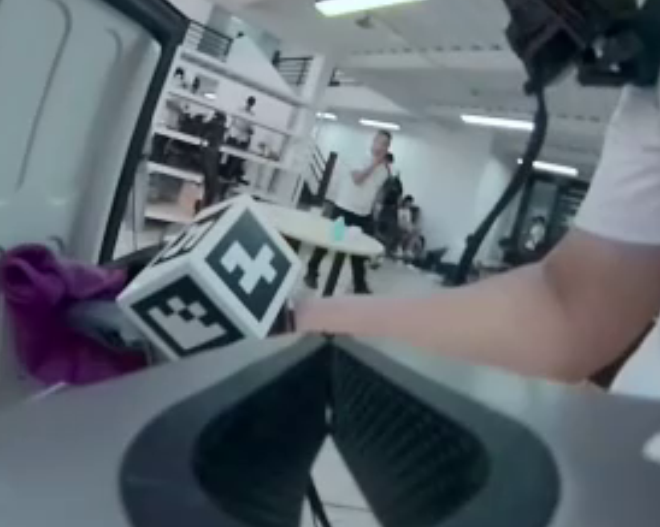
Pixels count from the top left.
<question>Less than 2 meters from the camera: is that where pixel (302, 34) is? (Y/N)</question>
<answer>N</answer>
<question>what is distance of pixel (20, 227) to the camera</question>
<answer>~0.210 meters</answer>
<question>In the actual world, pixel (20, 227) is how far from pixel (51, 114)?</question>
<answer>~0.083 meters</answer>
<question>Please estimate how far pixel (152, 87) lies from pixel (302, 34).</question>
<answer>~4.004 meters</answer>
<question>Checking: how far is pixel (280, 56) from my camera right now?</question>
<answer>~3.754 meters</answer>
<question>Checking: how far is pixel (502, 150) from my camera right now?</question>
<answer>~4.003 meters</answer>
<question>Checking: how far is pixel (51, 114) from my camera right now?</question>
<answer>~0.193 meters</answer>
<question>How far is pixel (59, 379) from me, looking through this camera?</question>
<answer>~0.269 meters</answer>
